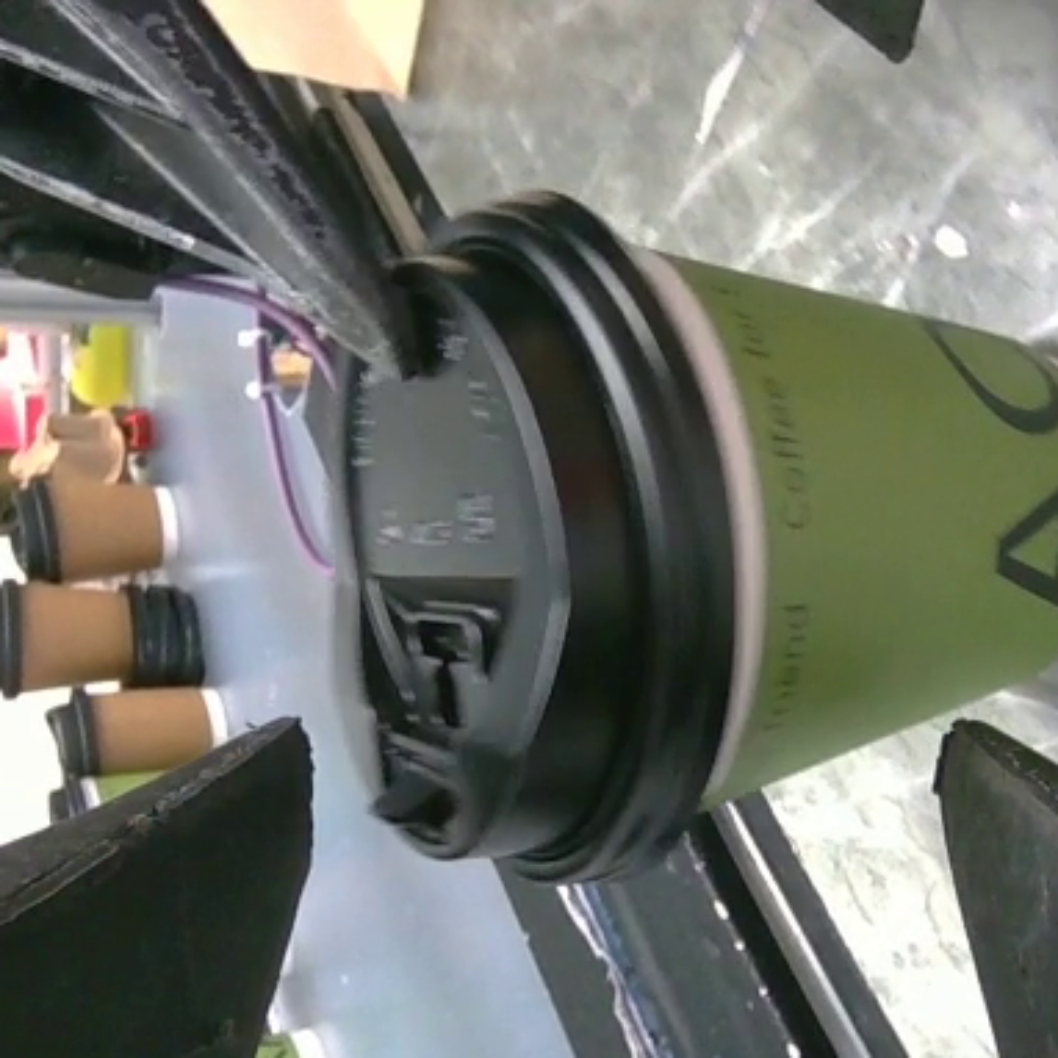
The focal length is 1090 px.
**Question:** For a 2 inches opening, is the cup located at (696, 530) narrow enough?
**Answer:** No

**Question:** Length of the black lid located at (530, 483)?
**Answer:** Approx. 3 inches

